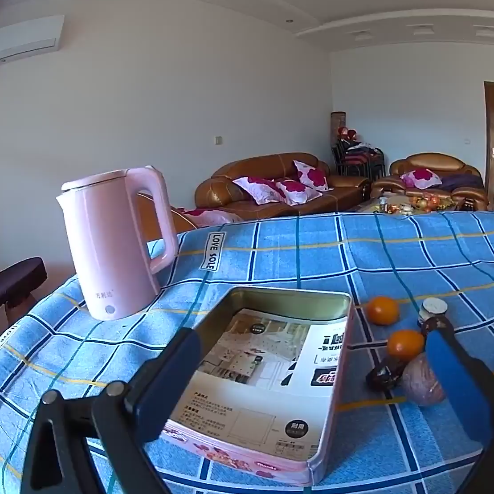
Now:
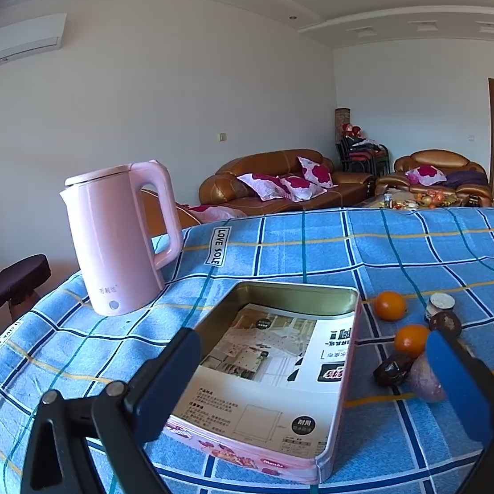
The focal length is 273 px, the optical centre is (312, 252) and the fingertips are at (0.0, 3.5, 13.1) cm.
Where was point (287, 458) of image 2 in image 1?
[281, 461]
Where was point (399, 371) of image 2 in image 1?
[391, 376]
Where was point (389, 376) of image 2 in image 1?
[382, 380]
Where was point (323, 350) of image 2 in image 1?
[316, 354]
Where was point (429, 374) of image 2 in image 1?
[420, 378]
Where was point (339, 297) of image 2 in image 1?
[332, 302]
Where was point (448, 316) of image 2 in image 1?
[440, 321]
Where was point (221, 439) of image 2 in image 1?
[216, 442]
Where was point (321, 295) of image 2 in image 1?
[314, 301]
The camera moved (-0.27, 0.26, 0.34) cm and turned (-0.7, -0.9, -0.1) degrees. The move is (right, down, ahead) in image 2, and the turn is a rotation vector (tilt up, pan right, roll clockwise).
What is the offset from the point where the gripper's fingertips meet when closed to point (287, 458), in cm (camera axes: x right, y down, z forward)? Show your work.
Same point in image 1: (281, 461)
Lens distortion: too large to triangulate
Estimated depth ≈ 12.5 cm
Right of the camera ≈ -1.4 cm
Down from the camera ≈ 12.0 cm
Offset = (right, down, depth) − fingertips = (-1.4, 12.0, 12.5) − (0.0, 3.5, 13.1) = (-1.4, 8.5, -0.6) cm
Is that point where the fingertips would close? no
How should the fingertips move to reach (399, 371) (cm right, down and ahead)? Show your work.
Same point in image 1: (391, 376)
Lens distortion: too large to triangulate
Estimated depth ≈ 20.5 cm
Right of the camera ≈ 7.3 cm
Down from the camera ≈ 10.0 cm
Offset = (right, down, depth) − fingertips = (7.3, 10.0, 20.5) − (0.0, 3.5, 13.1) = (7.3, 6.5, 7.4) cm
Is that point where the fingertips would close? no
